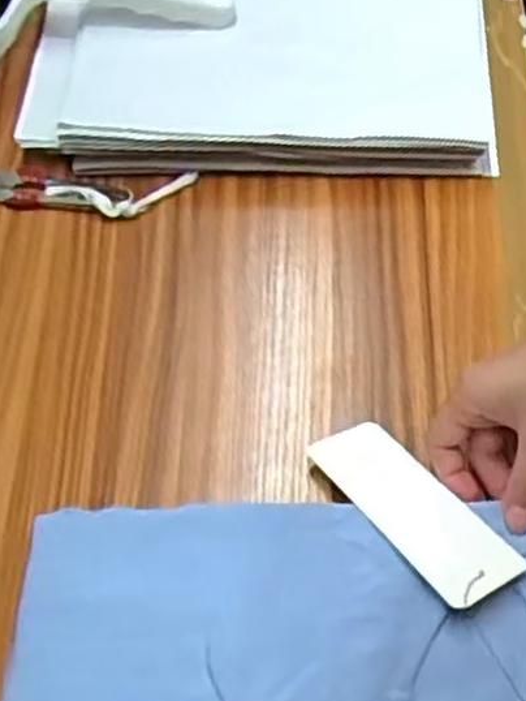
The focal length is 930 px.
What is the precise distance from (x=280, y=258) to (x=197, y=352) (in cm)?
7.9

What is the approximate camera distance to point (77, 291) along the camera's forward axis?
55.9 centimetres

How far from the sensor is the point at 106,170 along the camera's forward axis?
587 millimetres

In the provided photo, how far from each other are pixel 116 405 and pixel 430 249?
0.676ft

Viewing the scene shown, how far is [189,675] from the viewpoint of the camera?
0.405 m

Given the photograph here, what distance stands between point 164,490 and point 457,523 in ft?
0.506

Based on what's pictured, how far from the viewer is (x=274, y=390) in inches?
20.26

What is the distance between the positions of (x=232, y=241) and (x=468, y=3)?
0.244 metres

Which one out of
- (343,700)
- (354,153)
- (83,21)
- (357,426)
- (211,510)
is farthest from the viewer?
(83,21)

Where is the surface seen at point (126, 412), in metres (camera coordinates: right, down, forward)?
(-0.073, 0.034, 0.518)

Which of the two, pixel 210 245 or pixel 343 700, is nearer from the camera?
pixel 343 700

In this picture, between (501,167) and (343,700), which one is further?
(501,167)

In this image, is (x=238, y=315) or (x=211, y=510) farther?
(x=238, y=315)

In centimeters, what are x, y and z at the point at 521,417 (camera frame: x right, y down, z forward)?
(11.9, 3.1, 41.7)

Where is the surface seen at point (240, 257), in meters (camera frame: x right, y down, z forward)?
(-0.013, -0.056, 0.564)

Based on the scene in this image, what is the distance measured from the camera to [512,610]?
1.356 ft

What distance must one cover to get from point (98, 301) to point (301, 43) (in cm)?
22.0

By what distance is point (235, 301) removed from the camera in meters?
0.545

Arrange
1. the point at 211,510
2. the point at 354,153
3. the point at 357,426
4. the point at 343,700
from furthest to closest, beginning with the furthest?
1. the point at 354,153
2. the point at 357,426
3. the point at 211,510
4. the point at 343,700

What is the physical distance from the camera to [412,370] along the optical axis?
0.514m

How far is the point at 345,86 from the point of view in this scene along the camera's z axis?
622mm

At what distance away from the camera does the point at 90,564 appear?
43.5 cm

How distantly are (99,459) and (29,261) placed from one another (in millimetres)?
139
